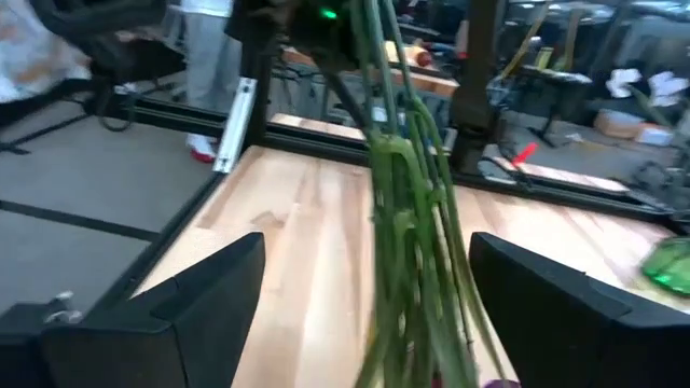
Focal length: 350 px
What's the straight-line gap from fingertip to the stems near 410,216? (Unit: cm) Around 1.6 cm, I'd say.
